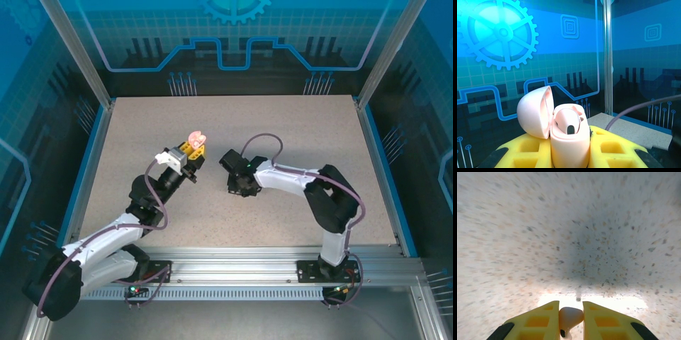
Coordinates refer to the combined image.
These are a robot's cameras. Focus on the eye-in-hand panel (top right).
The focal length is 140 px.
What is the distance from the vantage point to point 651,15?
0.658 meters

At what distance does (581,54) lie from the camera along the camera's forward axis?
30.32 inches

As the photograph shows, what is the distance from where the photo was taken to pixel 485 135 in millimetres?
514

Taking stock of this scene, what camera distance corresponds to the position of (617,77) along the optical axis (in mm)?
865

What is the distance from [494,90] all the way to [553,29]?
383 millimetres

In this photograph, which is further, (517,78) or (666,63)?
(666,63)

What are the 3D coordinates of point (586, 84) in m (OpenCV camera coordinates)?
(0.106, 0.004, 0.816)

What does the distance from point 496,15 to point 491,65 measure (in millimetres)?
187

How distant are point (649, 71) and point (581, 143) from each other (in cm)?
77.6

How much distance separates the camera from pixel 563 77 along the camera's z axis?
70.8cm

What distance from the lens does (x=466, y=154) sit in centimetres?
48.3

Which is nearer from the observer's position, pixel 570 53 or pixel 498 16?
pixel 498 16

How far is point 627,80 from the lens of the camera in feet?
2.671

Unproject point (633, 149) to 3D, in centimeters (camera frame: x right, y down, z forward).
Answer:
(2.9, 2.9, 6.1)

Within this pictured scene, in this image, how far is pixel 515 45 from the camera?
1.820 ft

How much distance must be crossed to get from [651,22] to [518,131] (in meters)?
0.810

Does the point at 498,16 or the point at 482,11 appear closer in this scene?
the point at 482,11
